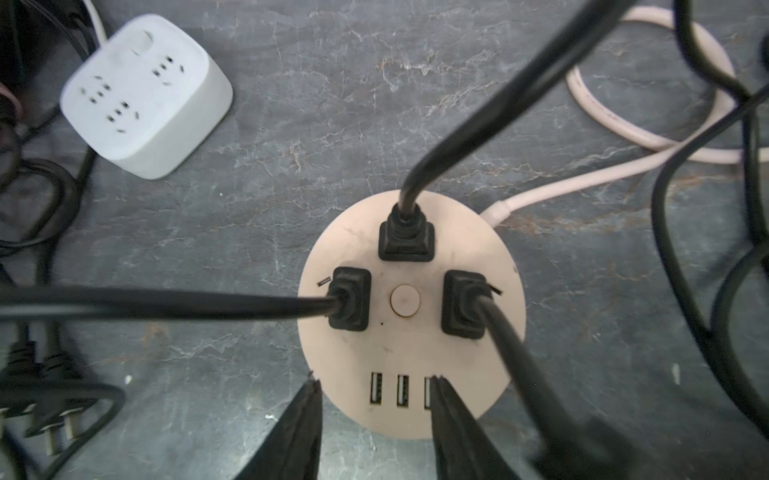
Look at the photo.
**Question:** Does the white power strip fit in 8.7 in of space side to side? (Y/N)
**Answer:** Y

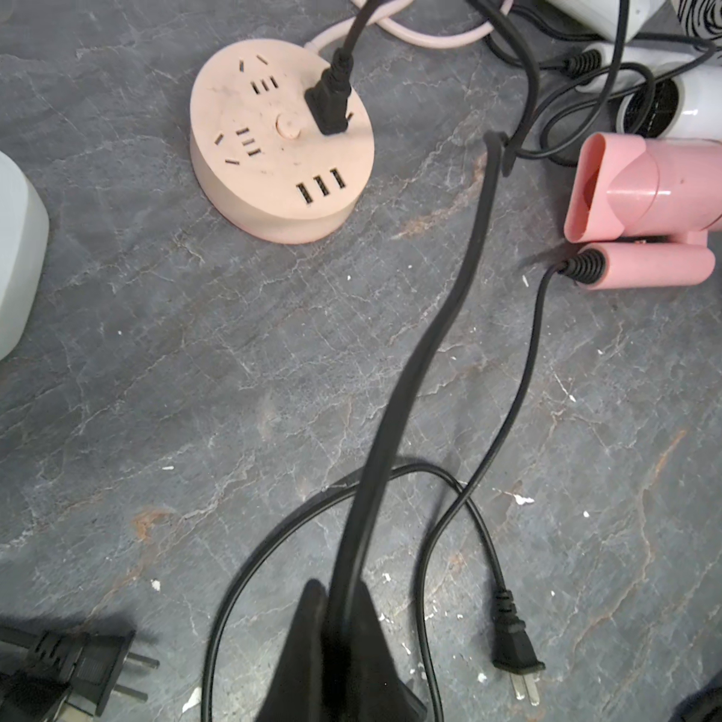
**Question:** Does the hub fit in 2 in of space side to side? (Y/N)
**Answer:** N

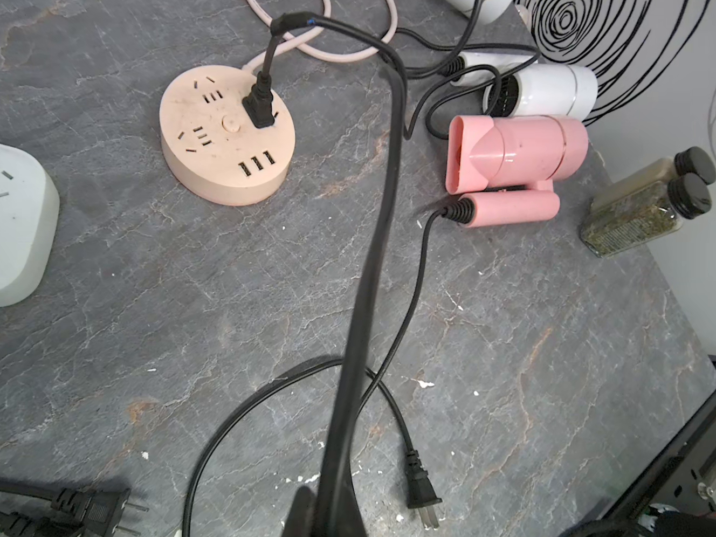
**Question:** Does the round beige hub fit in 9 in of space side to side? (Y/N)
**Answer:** Y

